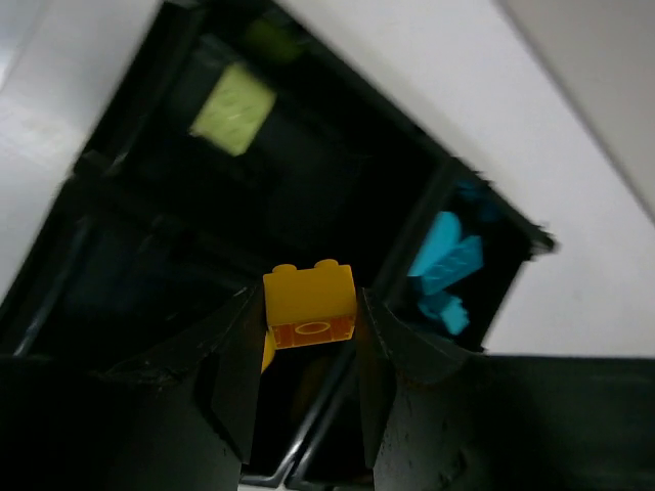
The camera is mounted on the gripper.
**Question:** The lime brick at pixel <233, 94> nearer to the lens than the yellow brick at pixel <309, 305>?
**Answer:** Nope.

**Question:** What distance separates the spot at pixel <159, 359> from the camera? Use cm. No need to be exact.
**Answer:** Maybe 8 centimeters.

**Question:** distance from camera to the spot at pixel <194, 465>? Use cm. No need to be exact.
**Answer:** About 7 centimeters.

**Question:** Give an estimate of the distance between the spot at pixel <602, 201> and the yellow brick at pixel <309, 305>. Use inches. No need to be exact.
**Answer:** 19 inches or so.

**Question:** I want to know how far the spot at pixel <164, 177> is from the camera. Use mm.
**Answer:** 248 millimeters from the camera.

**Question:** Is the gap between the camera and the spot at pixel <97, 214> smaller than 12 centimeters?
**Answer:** Nope.

